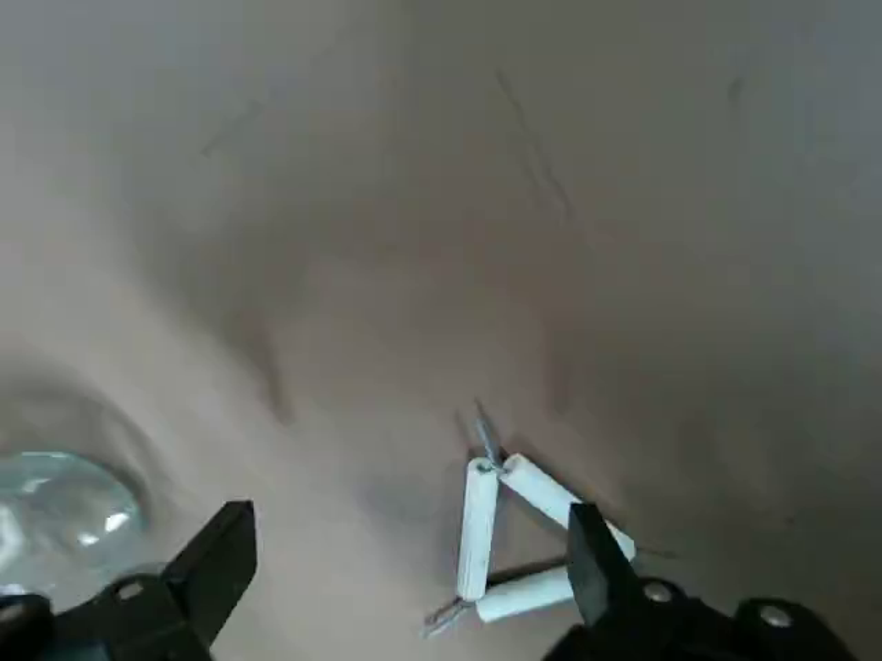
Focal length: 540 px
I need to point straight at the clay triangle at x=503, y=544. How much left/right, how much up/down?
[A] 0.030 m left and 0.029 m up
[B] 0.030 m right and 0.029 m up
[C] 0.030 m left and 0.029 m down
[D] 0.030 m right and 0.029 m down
[D] 0.030 m right and 0.029 m down
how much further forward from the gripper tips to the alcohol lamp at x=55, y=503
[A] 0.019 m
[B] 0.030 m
[B] 0.030 m
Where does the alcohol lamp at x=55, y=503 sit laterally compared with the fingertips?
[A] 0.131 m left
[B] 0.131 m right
[A] 0.131 m left
